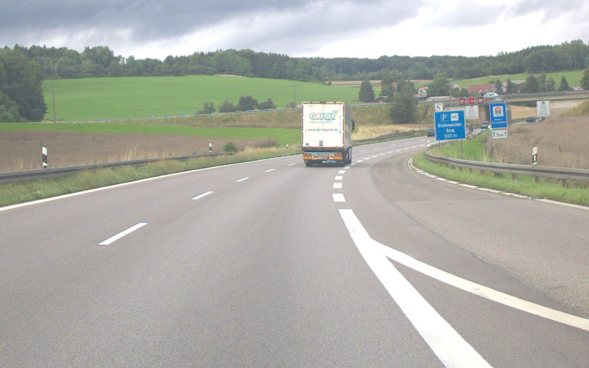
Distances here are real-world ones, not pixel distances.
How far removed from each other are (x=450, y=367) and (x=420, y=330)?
6.23 ft

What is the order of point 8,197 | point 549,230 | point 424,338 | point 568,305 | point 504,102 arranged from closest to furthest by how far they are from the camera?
point 424,338 < point 568,305 < point 549,230 < point 8,197 < point 504,102

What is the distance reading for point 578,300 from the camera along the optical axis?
14.5m

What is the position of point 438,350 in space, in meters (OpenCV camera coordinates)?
(1.06, 1.22, 10.93)

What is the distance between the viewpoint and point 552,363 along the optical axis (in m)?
10.4

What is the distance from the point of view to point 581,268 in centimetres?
1809

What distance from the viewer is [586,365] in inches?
402

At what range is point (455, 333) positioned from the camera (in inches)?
472

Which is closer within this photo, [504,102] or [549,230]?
[549,230]

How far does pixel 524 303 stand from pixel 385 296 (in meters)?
1.42

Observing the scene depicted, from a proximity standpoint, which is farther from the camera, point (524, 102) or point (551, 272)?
point (524, 102)

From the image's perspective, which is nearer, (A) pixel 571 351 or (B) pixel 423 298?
(A) pixel 571 351

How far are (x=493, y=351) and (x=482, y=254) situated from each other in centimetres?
924

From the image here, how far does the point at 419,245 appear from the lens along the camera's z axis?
22.0 metres

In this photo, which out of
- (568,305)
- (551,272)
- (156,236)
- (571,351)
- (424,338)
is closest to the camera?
(571,351)

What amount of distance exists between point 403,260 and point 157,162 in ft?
149

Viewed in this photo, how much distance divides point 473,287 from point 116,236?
911 centimetres

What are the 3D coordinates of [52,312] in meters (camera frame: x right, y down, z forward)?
(-2.16, 1.14, 13.05)

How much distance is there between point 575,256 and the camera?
19.8m

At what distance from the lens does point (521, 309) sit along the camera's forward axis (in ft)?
45.3

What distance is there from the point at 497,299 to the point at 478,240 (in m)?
8.69

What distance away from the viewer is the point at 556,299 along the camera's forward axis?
14.6 meters

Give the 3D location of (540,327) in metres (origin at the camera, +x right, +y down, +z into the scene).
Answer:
(2.06, 1.19, 12.36)
